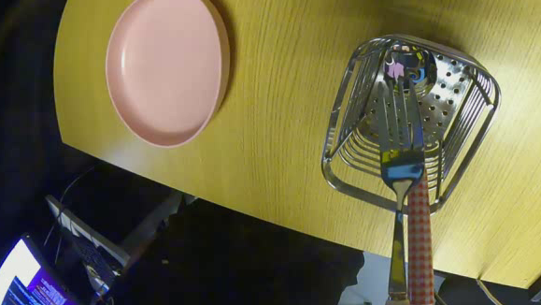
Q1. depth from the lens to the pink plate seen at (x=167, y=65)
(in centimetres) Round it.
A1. 34cm or so.

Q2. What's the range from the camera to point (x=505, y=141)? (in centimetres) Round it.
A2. The depth is 19cm.

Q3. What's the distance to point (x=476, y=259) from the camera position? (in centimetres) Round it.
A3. Roughly 25cm from the viewpoint.

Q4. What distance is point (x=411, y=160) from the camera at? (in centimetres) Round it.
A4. It's roughly 13cm from the lens.

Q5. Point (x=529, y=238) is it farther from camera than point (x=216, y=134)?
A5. no

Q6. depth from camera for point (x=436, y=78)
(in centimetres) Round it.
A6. 20cm or so.

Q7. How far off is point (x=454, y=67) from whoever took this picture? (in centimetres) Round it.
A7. Point (x=454, y=67) sits about 19cm away.

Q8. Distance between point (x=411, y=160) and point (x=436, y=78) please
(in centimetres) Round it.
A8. I'd say 11cm.

